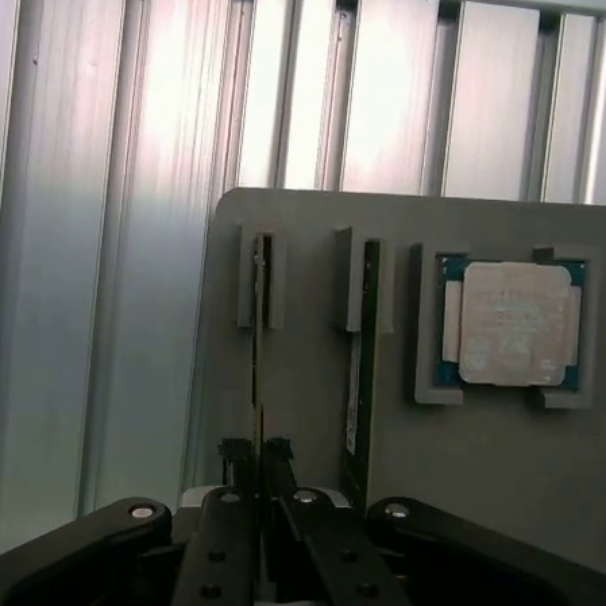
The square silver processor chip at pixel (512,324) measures 0.039 meters across.
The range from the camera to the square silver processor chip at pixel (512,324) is 0.183 meters.
